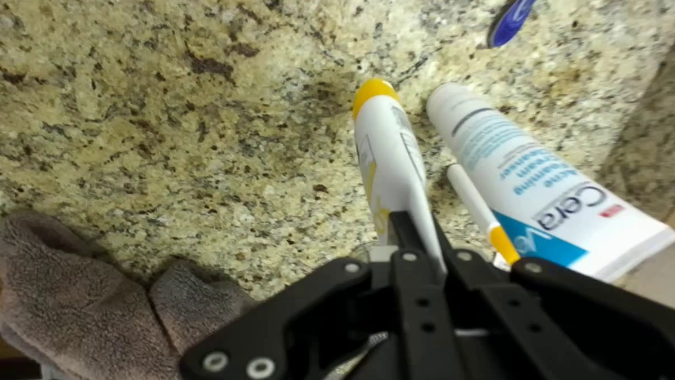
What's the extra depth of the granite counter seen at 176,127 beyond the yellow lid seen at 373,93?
About 7.5 cm.

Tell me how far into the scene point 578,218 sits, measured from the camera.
About 19.0 cm.

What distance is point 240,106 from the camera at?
About 30.2 cm.

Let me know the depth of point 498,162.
About 23.5 cm.

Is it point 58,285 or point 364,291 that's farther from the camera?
Point 58,285.

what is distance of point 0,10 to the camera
About 24.4 cm.

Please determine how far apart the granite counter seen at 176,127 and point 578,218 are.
About 26.1 cm.

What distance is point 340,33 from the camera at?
About 28.5 cm.

